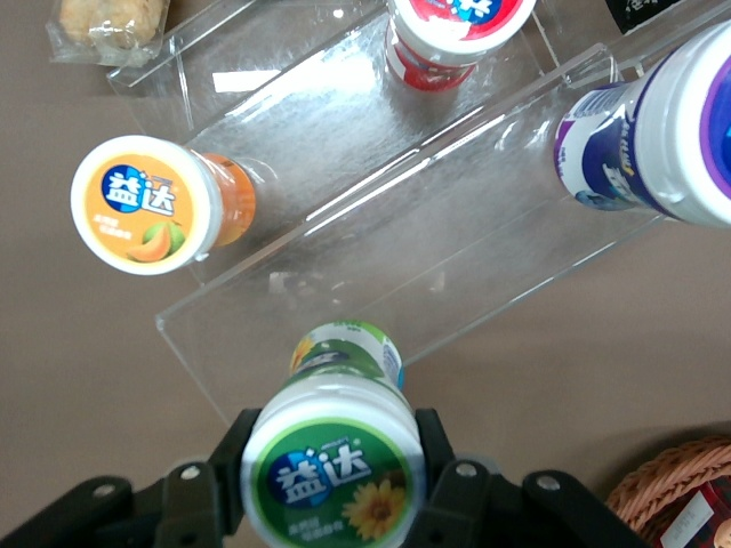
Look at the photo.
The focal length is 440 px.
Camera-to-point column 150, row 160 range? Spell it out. seventeen centimetres
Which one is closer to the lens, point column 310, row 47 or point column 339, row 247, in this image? point column 339, row 247
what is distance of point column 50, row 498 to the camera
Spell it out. thirty-nine centimetres
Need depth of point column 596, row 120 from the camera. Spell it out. fifteen centimetres
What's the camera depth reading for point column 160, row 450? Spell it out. thirty-eight centimetres
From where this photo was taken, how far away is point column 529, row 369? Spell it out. thirty-six centimetres
